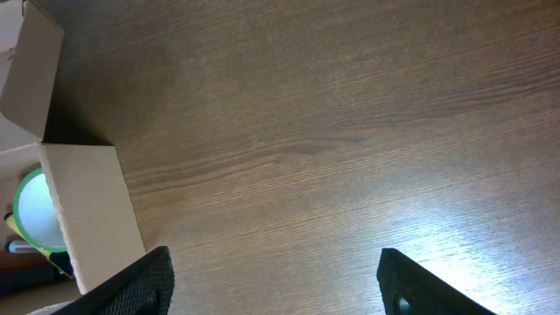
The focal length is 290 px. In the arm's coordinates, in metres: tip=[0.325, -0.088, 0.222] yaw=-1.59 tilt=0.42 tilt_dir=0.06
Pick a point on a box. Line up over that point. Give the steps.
Box: at (82, 171)
Going straight down, the gripper lands at: (285, 185)
Error right in the picture ≈ -0.200 m
Error up in the picture ≈ 0.017 m
Picture right, in the arm's axes = (cos(yaw), sin(yaw)) = (cos(-1.59), sin(-1.59)) = (-0.019, -1.000)
Picture up, in the arm's axes = (-sin(yaw), cos(yaw)) = (1.000, -0.019)
Move = error right × picture right + error up × picture up = -0.200 × (-0.019, -1.000) + 0.017 × (1.000, -0.019) = (0.021, 0.200) m
New position = tip + move = (0.325, -0.088) + (0.021, 0.200) = (0.346, 0.112) m
Distance to move = √(0.021² + 0.200²) = 0.201 m
Already lined up (within 0.02 m)? 0.201 ≥ 0.02, so no
